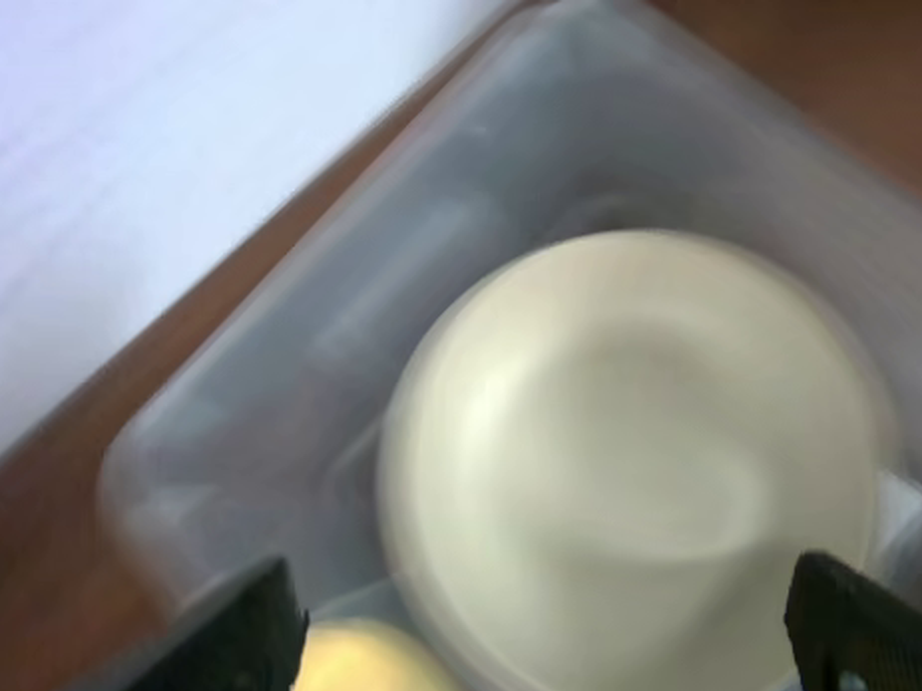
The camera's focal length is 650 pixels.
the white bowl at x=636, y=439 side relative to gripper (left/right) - Right.
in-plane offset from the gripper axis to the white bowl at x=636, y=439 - Right by 0.041 m, then down by 0.102 m.
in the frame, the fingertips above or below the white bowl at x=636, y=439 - Below.
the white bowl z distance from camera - 0.317 m.
